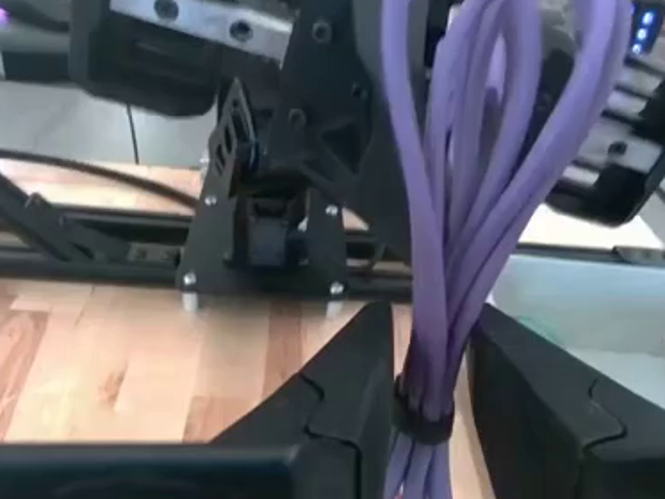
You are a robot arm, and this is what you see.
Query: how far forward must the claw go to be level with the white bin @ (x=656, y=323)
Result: 284 mm
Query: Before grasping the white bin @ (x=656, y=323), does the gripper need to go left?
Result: no
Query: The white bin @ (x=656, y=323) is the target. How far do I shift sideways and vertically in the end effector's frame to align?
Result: right: 198 mm; down: 165 mm
